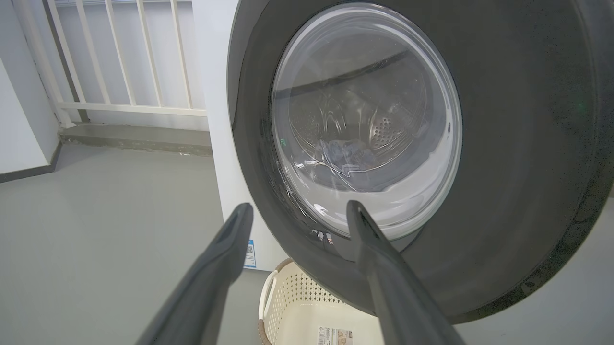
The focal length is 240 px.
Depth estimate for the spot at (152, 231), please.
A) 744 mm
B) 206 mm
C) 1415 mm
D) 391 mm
A
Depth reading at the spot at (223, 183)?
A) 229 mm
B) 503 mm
B
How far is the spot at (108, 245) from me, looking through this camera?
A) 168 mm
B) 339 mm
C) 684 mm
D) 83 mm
C
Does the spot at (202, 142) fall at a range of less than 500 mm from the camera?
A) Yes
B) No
B
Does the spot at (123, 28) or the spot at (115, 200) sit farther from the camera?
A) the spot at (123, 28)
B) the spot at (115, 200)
A
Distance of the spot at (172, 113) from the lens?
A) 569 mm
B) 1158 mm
B
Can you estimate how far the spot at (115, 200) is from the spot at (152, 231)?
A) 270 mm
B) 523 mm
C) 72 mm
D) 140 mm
A
